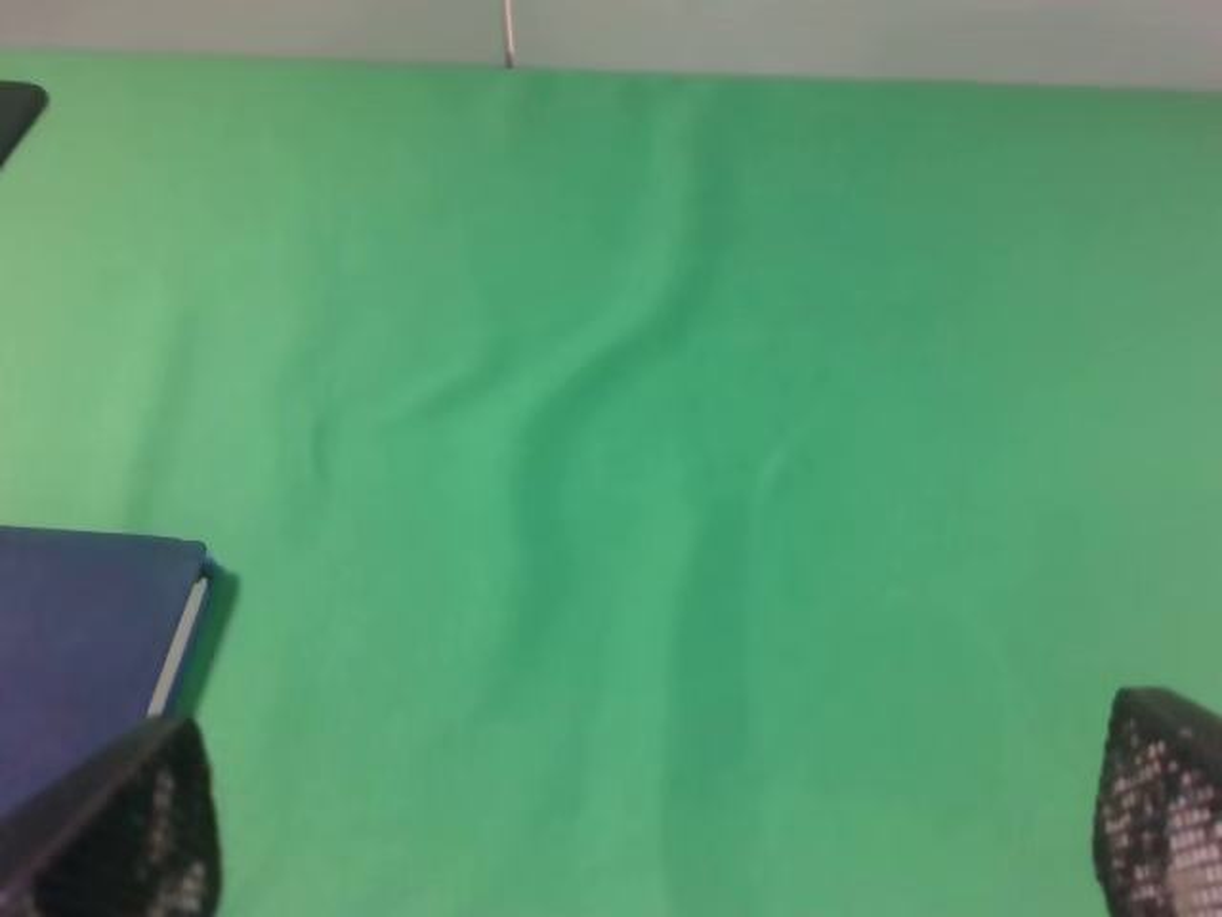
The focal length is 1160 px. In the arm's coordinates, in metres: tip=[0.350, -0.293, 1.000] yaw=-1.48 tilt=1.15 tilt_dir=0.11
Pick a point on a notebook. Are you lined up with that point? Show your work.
Notebook: at (77, 633)
Going straight down, the gripper lands: below the image
Error right in the image ≈ -0.188 m
Error up in the image ≈ 0.179 m
Image right, in the arm's axes = (cos(yaw), sin(yaw)) = (cos(-1.48), sin(-1.48)) = (0.091, -0.996)
Image up, in the arm's axes = (-sin(yaw), cos(yaw)) = (0.996, 0.091)
Move = error right · image right + error up · image up = -0.188 · (0.091, -0.996) + 0.179 · (0.996, 0.091) = (0.161, 0.204) m
New position = tip + move = (0.350, -0.293) + (0.161, 0.204) = (0.511, -0.089) m
Distance to move = √(0.161² + 0.204²) = 0.260 m
Lined up (within 0.02 m)? 0.260 ≥ 0.02, so no
